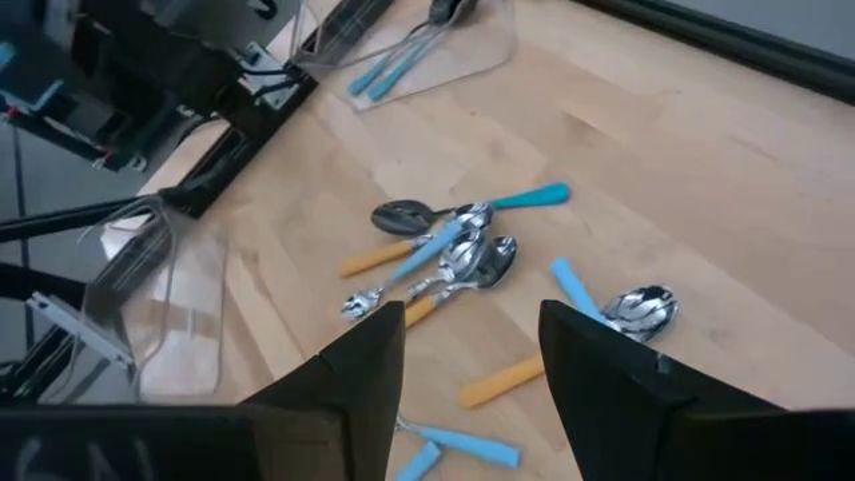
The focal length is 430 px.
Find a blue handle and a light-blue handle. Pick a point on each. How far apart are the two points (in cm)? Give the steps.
Blue handle: pixel (444, 238), depth ≈ 42.9 cm
Light-blue handle: pixel (553, 194), depth ≈ 40.5 cm
Offset across the image ≈ 11.0 cm
Depth offset = 42.9 - 40.5 = 2.4 cm
Straight-line distance = √(offset across the image² + depth offset²) = √(11.0² + 2.4²) = 11.3 cm
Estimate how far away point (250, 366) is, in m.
0.499
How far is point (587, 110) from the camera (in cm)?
42.4
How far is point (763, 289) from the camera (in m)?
0.308
